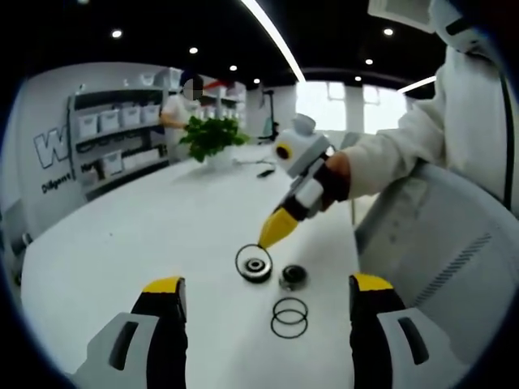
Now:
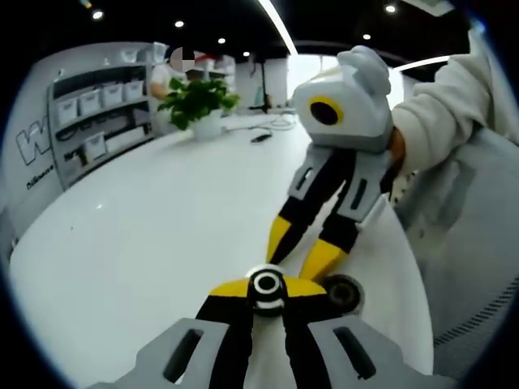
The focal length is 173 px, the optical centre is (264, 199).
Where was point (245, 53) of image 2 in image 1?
[255, 80]
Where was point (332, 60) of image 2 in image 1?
[339, 86]
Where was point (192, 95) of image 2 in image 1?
[209, 133]
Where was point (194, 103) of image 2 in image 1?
[210, 139]
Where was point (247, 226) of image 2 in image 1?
[248, 238]
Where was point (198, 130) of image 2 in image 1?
[213, 163]
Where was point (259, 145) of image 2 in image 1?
[263, 180]
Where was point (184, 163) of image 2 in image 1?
[203, 192]
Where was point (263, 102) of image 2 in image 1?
[272, 132]
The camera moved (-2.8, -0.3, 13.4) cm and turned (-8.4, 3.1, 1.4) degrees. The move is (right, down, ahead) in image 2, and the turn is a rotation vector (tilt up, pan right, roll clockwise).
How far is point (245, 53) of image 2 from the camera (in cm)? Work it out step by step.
Same point in image 1: (255, 80)
Lens distortion: too large to triangulate
Depth: about 381.1 cm
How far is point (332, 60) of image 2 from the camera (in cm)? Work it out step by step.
Same point in image 1: (339, 86)
Lens distortion: too large to triangulate
Depth: about 354.6 cm
